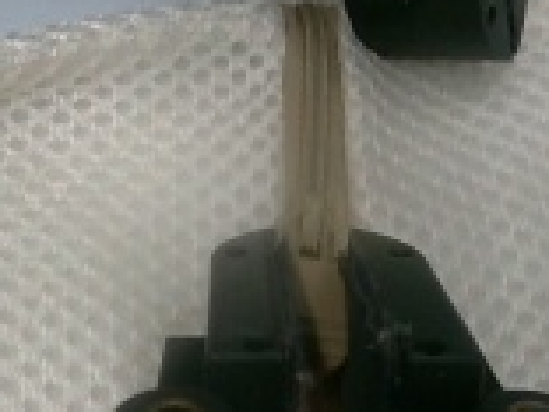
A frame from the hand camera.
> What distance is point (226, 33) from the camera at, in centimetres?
~13.2 centimetres.
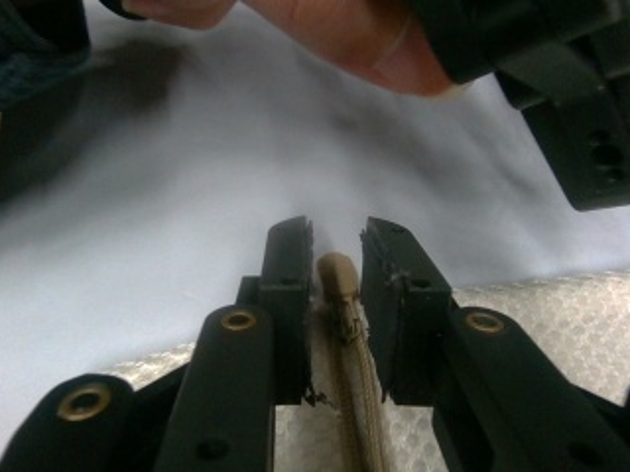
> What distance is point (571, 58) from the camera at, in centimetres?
~6.4 centimetres.
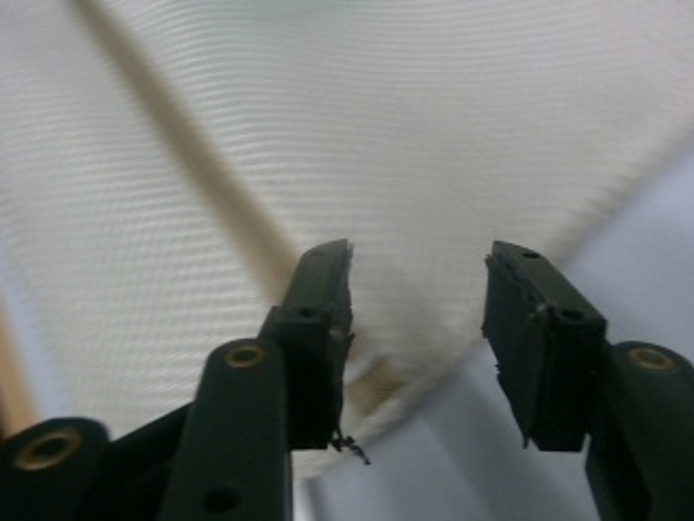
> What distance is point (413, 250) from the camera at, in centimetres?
~15.2 centimetres.
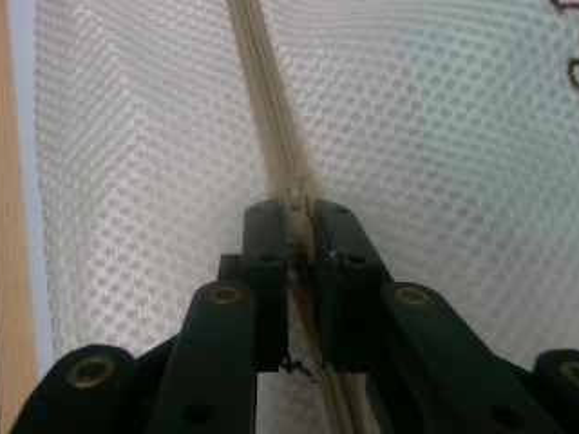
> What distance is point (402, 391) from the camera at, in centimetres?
~6.8 centimetres.
